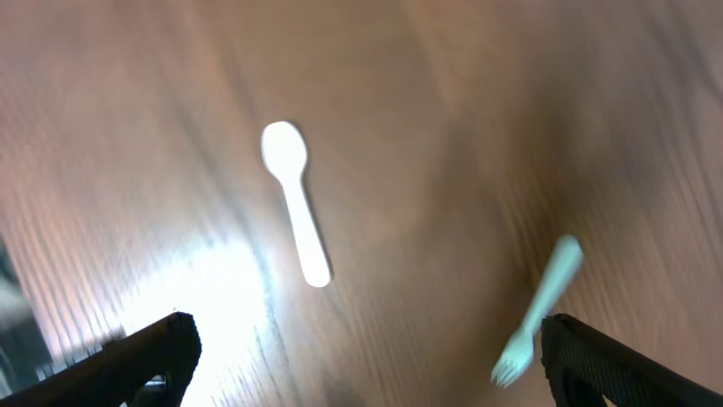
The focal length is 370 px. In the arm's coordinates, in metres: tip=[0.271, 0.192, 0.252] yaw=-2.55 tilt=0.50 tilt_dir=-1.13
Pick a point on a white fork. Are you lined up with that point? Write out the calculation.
White fork: at (563, 266)
Spot straight below the gripper: (339, 248)
Offset right in the image ~ 0.227 m
Offset up in the image ~ -0.017 m
Image right, in the arm's axes = (cos(yaw), sin(yaw)) = (cos(-2.55), sin(-2.55)) = (-0.830, -0.558)
Image up, in the arm's axes = (-sin(yaw), cos(yaw)) = (0.558, -0.830)
Move = offset right * image right + offset up * image up = 0.227 * (-0.830, -0.558) + (-0.017) * (0.558, -0.830) = (-0.198, -0.113) m
Goal = tip + move = (0.271, 0.192) + (-0.198, -0.113) = (0.073, 0.079) m
Distance to move = sqrt((-0.198)**2 + (-0.113)**2) = 0.228 m
Lined up (within 0.02 m)? 0.228 >= 0.02, so no
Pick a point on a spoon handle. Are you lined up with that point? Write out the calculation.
Spoon handle: at (312, 258)
Spot straight below the gripper: (339, 248)
Offset right in the image ~ -0.027 m
Offset up in the image ~ -0.010 m
Image right, in the arm's axes = (cos(yaw), sin(yaw)) = (cos(-2.55), sin(-2.55)) = (-0.830, -0.558)
Image up, in the arm's axes = (-sin(yaw), cos(yaw)) = (0.558, -0.830)
Move = offset right * image right + offset up * image up = -0.027 * (-0.830, -0.558) + (-0.010) * (0.558, -0.830) = (0.017, 0.023) m
Goal = tip + move = (0.271, 0.192) + (0.017, 0.023) = (0.288, 0.215) m
Distance to move = sqrt(0.017**2 + 0.023**2) = 0.029 m
Lined up (within 0.02 m)? 0.029 >= 0.02, so no
